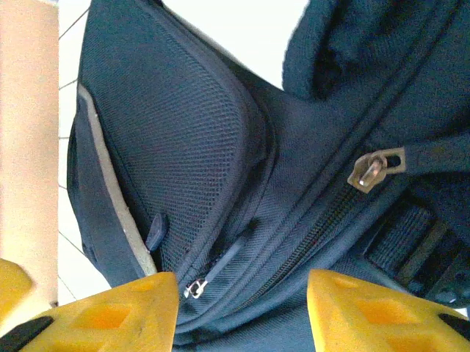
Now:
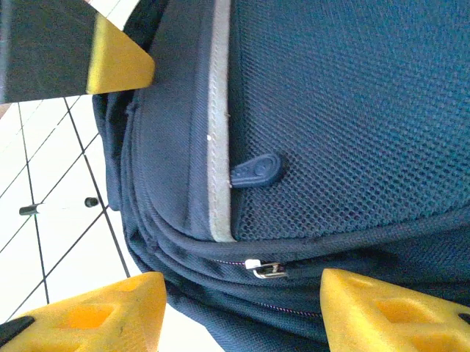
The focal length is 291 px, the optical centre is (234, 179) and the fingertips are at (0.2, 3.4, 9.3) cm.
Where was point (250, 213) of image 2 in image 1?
[168, 257]
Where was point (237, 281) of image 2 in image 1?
[207, 309]
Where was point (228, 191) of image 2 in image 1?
[149, 256]
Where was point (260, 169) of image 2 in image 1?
[156, 227]
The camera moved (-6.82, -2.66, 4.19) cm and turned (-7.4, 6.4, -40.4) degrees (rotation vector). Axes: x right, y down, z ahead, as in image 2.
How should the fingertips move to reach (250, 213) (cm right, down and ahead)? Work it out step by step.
In image 1: (168, 257)
Lens distortion: small
With the camera's turn undone = (168, 257) rotated by (7.4, -6.4, 40.4) degrees = (113, 150)
Parallax in x = 113 - 250 = -137 px
Pixels from centre = 113 - 234 = -121 px
Depth = (focal length · move right - pixels from centre · move ahead) / parallax = (291 · (-6.82) - (-121) · 4.19) / (-137) = (-1984.62 - (-506.99)) / (-137) = -1477.63 / (-137) = 10.8 cm
Right of the camera = (x - centre x) · depth / focal length = (250 - 234) · 10.8 / 291 = 0.6 cm
Down from the camera = (y - centre y) · depth / focal length = (213 - 179) · 10.8 / 291 = 1.3 cm
Offset = (right, down, depth) - fingertips = (0.6, 1.3, 10.8) - (0.2, 3.4, 9.3) = (0.4, -2.1, 1.5) cm
Between the fingers? no
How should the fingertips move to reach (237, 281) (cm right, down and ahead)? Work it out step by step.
In image 1: (207, 309)
Lens distortion: small
With the camera's turn undone = (207, 309) rotated by (7.4, -6.4, 40.4) degrees = (113, 214)
Parallax in x = 113 - 237 = -124 px
Pixels from centre = 113 - 234 = -121 px
Depth = (focal length · move right - pixels from centre · move ahead) / parallax = (291 · (-6.82) - (-121) · 4.19) / (-124) = (-1984.62 - (-506.99)) / (-124) = -1477.63 / (-124) = 11.9 cm
Right of the camera = (x - centre x) · depth / focal length = (237 - 234) · 11.9 / 291 = 0.1 cm
Down from the camera = (y - centre y) · depth / focal length = (281 - 179) · 11.9 / 291 = 4.2 cm
Offset = (right, down, depth) - fingertips = (0.1, 4.2, 11.9) - (0.2, 3.4, 9.3) = (-0.1, 0.8, 2.6) cm
Between the fingers? no
